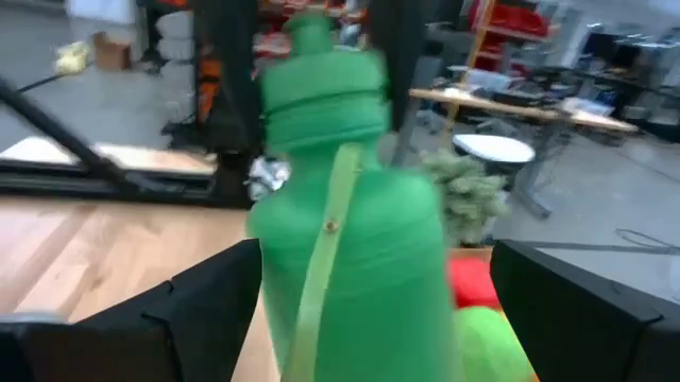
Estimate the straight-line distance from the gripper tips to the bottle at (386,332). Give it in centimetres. about 2.7 cm
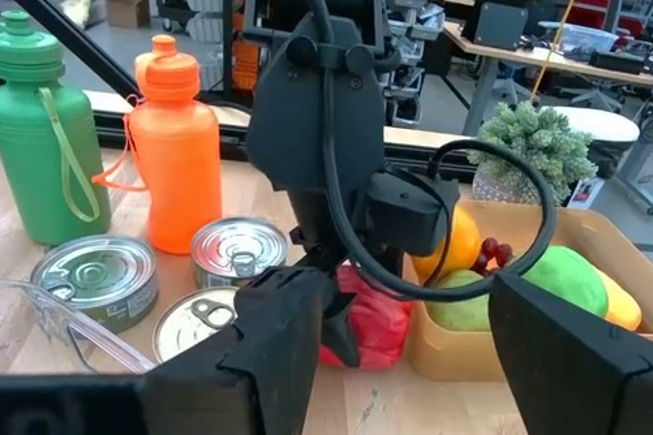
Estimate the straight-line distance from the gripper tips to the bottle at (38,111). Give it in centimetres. about 35.1 cm
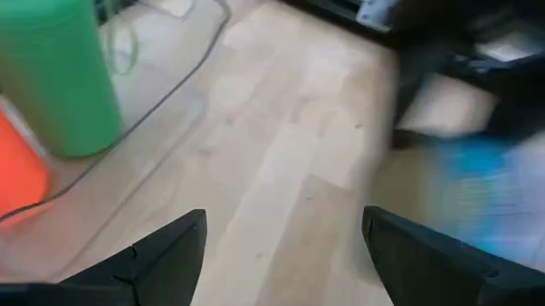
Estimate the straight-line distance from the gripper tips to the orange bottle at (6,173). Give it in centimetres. about 19.0 cm
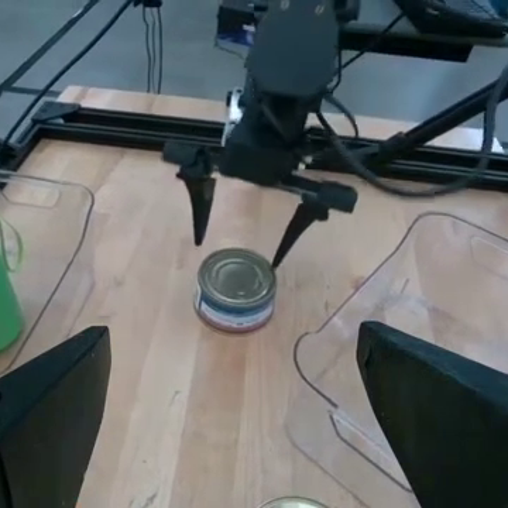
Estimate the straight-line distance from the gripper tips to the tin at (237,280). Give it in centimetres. about 34.4 cm
